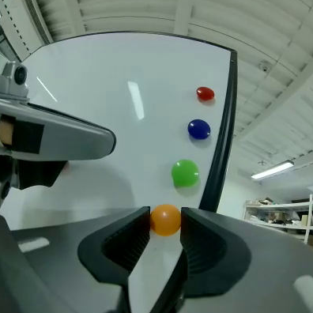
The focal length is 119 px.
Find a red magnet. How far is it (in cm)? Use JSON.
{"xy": [206, 93], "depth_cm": 16.9}
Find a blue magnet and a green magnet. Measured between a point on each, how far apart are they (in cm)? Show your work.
Blue magnet: at (199, 129), depth ≈ 14.1 cm
Green magnet: at (185, 174), depth ≈ 11.7 cm
Gap across the image ≈ 5.3 cm
Depth gap = 14.1 - 11.7 = 2.4 cm
Total distance = √(gap across the image² + depth gap²) = √(5.3² + 2.4²) = 5.8 cm
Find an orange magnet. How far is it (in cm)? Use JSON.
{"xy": [165, 219], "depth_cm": 9.9}
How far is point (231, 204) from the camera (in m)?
2.578
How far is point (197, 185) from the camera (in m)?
0.123
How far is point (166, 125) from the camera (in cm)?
15.3
